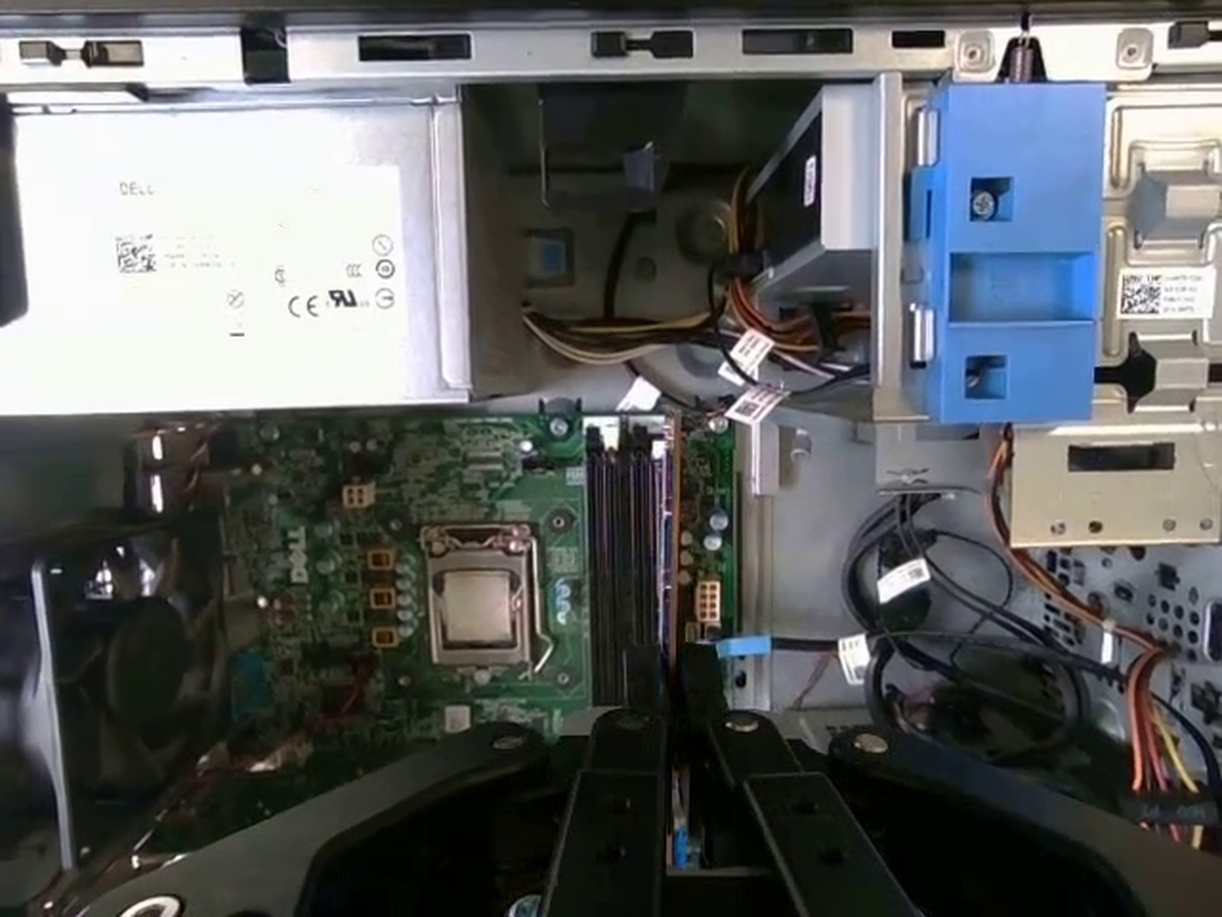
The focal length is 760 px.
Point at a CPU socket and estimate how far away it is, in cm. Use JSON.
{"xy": [482, 568], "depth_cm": 34.6}
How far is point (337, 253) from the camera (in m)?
0.195
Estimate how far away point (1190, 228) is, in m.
0.188
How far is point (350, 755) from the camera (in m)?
0.356
